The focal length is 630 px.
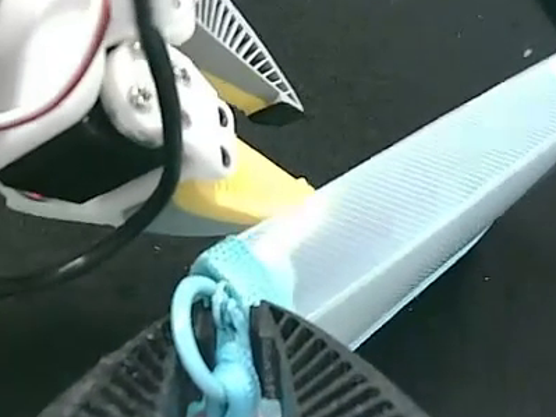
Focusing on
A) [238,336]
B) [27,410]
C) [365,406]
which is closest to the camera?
[365,406]

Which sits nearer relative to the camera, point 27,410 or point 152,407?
point 152,407

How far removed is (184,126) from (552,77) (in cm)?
17.9

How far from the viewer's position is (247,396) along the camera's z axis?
12.1 centimetres

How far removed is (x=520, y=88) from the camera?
0.791 feet

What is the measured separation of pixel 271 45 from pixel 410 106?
0.09m

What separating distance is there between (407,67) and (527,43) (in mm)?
116

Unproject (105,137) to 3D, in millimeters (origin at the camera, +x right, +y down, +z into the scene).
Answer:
(-35, -14, 128)

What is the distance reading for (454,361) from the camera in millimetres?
295

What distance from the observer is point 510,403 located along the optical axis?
29.9cm

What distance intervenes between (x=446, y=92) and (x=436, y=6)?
0.225 feet

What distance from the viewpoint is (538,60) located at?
0.43 m

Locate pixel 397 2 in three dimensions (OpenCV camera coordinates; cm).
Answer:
(7.3, -12.6, 38.8)

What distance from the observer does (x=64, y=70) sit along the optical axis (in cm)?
11.6

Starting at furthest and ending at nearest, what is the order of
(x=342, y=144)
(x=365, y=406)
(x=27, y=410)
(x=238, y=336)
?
(x=342, y=144)
(x=27, y=410)
(x=238, y=336)
(x=365, y=406)

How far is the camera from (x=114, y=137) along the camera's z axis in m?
0.13

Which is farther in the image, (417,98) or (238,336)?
(417,98)

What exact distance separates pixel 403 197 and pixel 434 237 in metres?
0.02

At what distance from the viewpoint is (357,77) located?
34.5 cm

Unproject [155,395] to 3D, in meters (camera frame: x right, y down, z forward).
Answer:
(-0.019, 0.029, 0.099)

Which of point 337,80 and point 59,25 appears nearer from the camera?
point 59,25

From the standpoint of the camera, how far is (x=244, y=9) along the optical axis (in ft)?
1.08

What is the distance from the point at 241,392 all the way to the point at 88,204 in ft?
0.21
